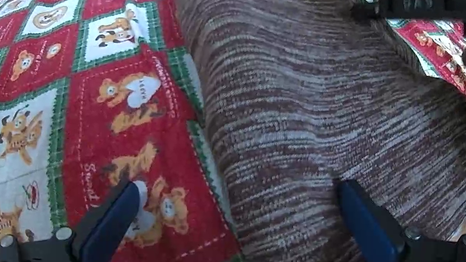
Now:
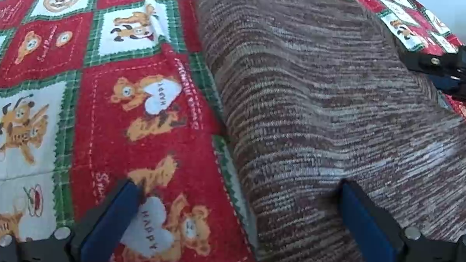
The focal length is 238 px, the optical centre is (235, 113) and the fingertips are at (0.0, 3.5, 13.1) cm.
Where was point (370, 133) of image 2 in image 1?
[337, 103]
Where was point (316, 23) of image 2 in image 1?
[289, 2]
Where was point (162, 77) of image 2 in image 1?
[143, 74]
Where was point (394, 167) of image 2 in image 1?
[368, 139]
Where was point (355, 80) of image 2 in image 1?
[325, 51]
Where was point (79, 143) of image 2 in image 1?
[69, 140]
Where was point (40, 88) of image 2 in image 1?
[34, 97]
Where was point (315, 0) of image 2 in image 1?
out of view
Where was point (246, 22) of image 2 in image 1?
[219, 10]
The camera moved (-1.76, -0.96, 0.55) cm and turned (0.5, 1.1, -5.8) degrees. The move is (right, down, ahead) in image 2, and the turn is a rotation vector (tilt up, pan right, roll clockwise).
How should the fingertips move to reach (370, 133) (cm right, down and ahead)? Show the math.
Same point in image 1: (337, 103)
Lens distortion: too large to triangulate
Depth ≈ 12.2 cm
Right of the camera ≈ 7.8 cm
Down from the camera ≈ 1.1 cm
Offset = (right, down, depth) − fingertips = (7.8, 1.1, 12.2) − (0.0, 3.5, 13.1) = (7.8, -2.4, -0.9) cm
Between the fingers? no
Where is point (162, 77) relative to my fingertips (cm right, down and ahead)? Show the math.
Same point in image 1: (143, 74)
Lens distortion: too large to triangulate
Depth ≈ 15.6 cm
Right of the camera ≈ -5.0 cm
Down from the camera ≈ -2.5 cm
Offset = (right, down, depth) − fingertips = (-5.0, -2.5, 15.6) − (0.0, 3.5, 13.1) = (-5.0, -6.0, 2.5) cm
Between the fingers? no
